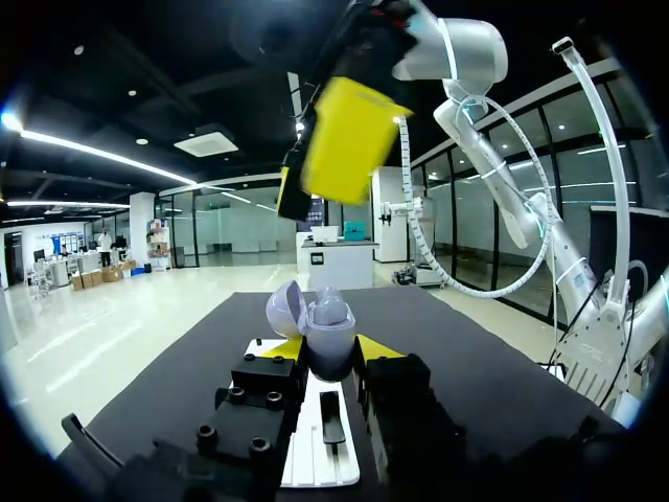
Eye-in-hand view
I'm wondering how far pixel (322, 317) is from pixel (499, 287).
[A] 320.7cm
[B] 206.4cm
[A]
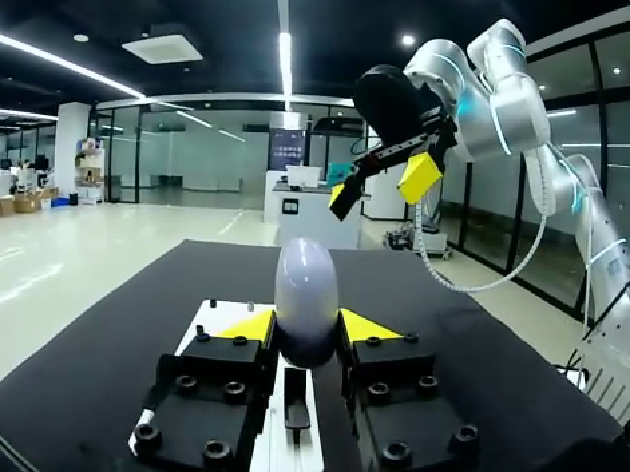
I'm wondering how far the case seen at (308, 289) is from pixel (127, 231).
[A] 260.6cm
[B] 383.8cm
[B]
